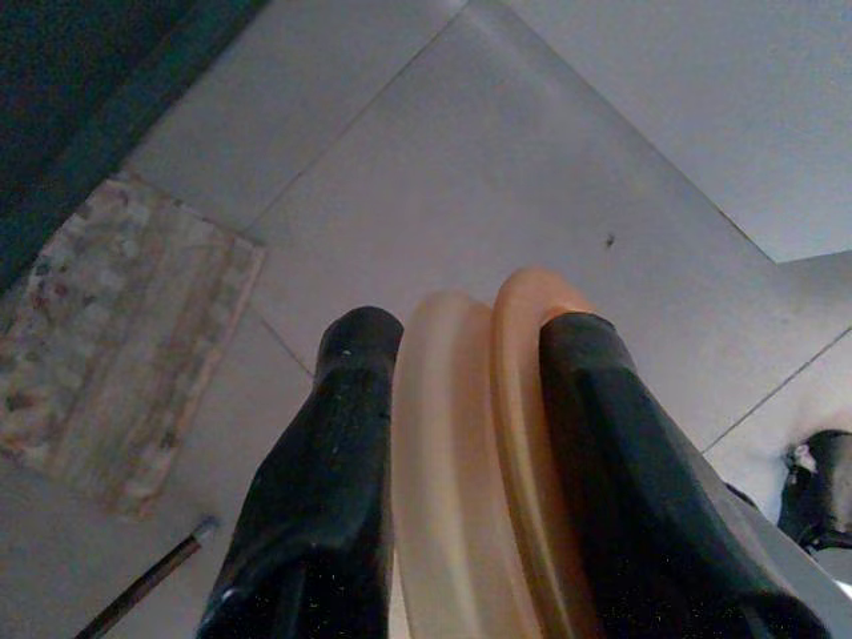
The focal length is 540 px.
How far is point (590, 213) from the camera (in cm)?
63.4
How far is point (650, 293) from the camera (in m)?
0.624
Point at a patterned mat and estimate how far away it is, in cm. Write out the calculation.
Pixel: (121, 346)
Opposite edges: (47, 474), (170, 197)
Size in the image = √((170 − 47)² + (474 − 197)²) = 303 px
True size ≈ 41.7 cm
Depth = focal length × true size ÷ size in the image = 540 × 41.7 ÷ 303 = 74.3 cm
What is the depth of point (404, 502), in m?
0.063
